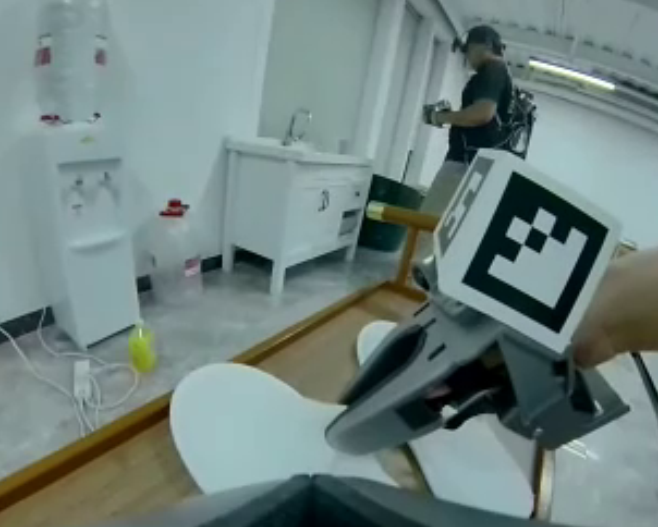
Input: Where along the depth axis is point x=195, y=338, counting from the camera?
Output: About 1340 millimeters from the camera.
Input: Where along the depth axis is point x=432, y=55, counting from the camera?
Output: About 4072 millimeters from the camera.
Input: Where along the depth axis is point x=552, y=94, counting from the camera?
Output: About 4273 millimeters from the camera.
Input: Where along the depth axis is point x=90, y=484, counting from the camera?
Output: About 149 millimeters from the camera.
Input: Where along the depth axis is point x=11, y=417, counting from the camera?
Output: About 718 millimeters from the camera.
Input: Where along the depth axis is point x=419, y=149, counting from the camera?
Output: About 4339 millimeters from the camera.
